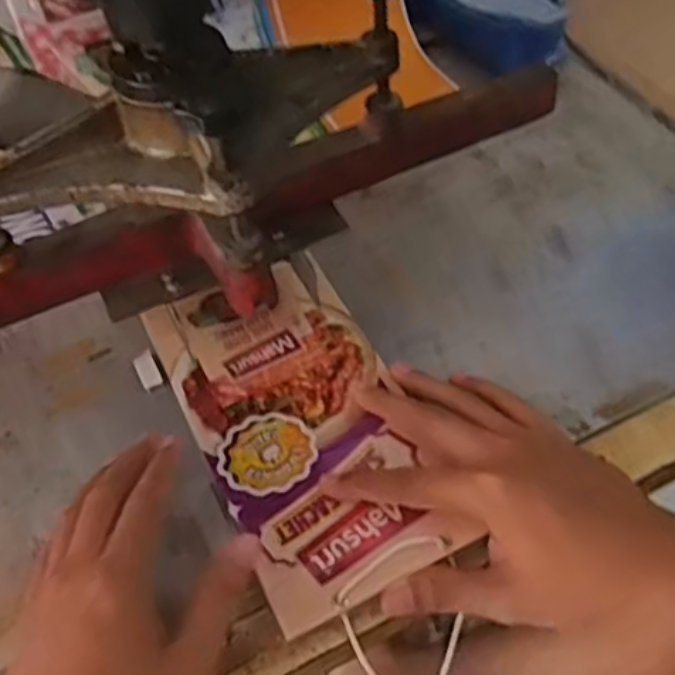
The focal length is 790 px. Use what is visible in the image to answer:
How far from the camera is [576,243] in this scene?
0.555 metres

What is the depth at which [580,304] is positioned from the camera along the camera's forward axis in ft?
1.730

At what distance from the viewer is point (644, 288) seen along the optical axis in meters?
0.527

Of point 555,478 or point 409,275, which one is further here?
point 409,275

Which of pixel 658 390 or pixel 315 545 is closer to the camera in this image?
pixel 315 545

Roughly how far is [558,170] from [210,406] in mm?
321

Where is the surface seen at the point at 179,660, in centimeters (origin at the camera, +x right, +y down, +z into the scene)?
(-6.9, 14.0, 35.5)

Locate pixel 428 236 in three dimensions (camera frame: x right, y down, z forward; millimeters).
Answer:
(67, -74, 574)

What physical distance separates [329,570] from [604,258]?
0.948 ft

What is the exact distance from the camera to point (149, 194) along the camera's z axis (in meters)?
0.394

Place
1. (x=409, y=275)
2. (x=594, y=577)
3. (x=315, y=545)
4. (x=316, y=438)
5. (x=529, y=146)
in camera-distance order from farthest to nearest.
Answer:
(x=529, y=146) → (x=409, y=275) → (x=316, y=438) → (x=315, y=545) → (x=594, y=577)

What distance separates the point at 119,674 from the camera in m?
0.339

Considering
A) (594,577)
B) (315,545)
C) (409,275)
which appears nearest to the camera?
(594,577)

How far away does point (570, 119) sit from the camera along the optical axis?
642 millimetres

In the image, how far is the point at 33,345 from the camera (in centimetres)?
54.1

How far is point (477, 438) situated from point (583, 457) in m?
0.062

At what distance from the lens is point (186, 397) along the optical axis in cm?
49.4

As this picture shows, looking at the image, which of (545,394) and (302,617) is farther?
(545,394)

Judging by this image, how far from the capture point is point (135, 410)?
19.57 inches

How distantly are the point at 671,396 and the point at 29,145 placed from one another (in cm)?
38.8

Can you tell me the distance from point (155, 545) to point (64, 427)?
15.4cm

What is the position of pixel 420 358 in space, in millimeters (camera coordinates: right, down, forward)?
(53, 13, 502)

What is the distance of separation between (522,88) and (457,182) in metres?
0.106
